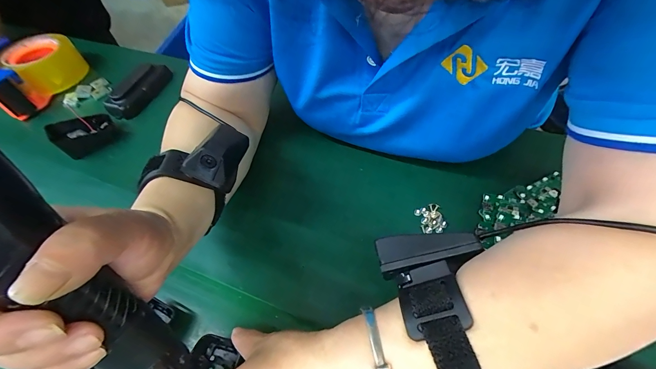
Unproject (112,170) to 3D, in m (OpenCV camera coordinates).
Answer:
(-0.275, -0.017, 0.372)

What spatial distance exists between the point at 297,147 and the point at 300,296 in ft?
0.612

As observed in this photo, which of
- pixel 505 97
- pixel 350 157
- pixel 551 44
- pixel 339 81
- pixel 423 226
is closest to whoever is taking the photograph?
pixel 551 44

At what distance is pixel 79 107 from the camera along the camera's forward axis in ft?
1.467

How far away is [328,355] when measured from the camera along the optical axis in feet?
0.555

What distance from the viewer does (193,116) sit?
286 millimetres

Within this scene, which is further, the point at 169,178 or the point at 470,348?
the point at 169,178

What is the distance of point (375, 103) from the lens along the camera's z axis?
27.7cm

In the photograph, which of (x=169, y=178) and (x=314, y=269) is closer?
(x=169, y=178)

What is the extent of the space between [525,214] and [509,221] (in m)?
0.023

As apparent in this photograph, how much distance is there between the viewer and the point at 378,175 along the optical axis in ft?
1.147

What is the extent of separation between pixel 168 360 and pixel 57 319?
0.245 ft

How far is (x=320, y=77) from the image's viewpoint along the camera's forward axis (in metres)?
0.262

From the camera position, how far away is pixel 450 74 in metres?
0.229

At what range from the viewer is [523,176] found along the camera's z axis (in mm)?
313

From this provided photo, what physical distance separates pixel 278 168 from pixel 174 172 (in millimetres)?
147

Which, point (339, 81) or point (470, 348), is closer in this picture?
point (470, 348)

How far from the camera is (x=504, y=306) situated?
0.149 meters

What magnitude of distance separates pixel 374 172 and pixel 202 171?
20.5 centimetres

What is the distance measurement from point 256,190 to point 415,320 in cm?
23.0

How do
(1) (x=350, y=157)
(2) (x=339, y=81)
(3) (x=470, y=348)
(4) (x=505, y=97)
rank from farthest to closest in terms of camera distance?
1. (1) (x=350, y=157)
2. (2) (x=339, y=81)
3. (4) (x=505, y=97)
4. (3) (x=470, y=348)

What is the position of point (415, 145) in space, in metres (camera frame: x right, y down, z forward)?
(0.090, -0.041, 0.302)

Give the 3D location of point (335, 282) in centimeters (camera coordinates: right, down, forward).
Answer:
(0.7, 9.1, 27.1)
